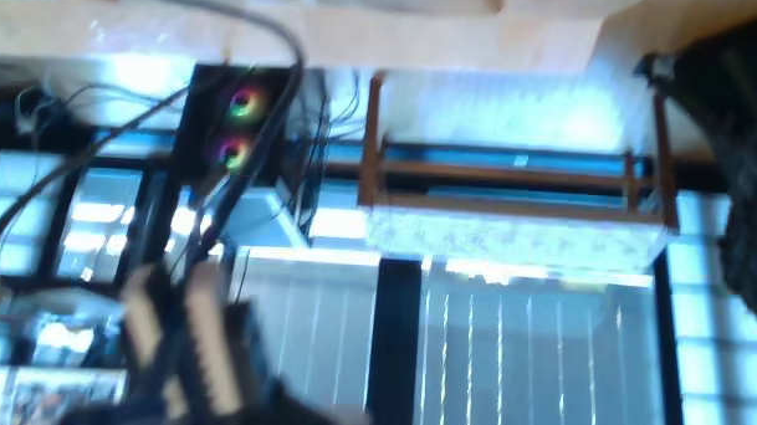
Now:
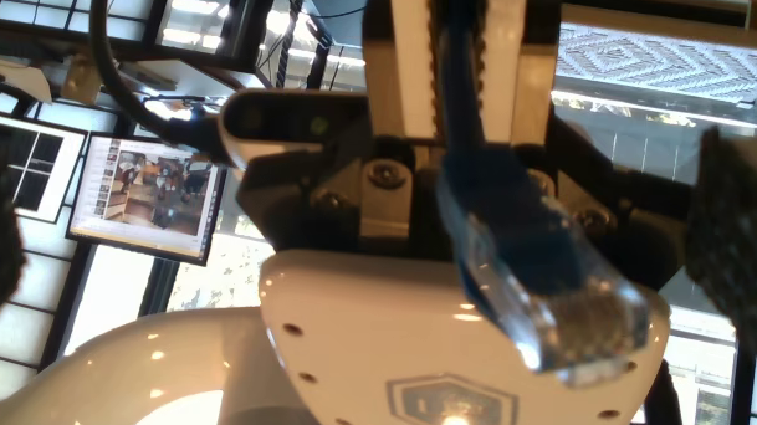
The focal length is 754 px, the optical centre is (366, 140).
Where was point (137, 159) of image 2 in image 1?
[34, 392]
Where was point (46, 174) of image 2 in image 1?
out of view
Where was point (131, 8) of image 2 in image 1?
[29, 228]
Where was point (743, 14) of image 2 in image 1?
[620, 190]
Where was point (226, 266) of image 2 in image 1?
out of view
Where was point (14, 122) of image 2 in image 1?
out of view
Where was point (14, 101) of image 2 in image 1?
out of view
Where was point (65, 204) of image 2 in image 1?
out of view
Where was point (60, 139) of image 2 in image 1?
out of view
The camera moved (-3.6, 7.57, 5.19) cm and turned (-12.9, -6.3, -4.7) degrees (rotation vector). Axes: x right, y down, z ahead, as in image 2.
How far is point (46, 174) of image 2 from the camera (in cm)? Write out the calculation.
Match in image 1: out of view, so can't triangulate
Depth by eye ~ 236.1 cm
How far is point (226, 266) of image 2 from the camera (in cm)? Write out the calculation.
Match in image 1: out of view, so can't triangulate
Depth by eye ~ 270.1 cm
